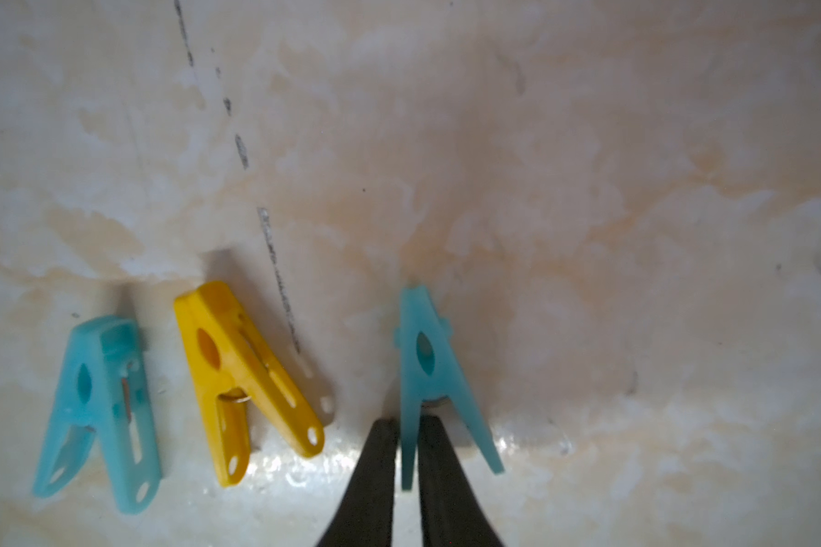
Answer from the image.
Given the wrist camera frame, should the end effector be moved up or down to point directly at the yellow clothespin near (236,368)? Up.
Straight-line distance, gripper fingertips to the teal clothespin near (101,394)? 88 millimeters.
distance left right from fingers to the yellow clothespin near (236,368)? Left by 46 millimeters.
